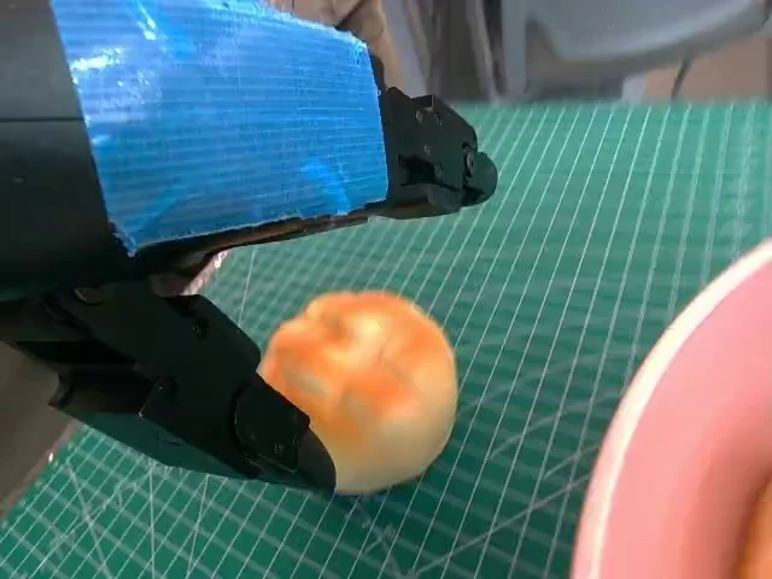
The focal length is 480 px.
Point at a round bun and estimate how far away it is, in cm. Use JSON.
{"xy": [360, 386], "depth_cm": 15.0}
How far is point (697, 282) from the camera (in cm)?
18.8
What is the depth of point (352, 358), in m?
0.155
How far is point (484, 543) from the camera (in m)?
0.151
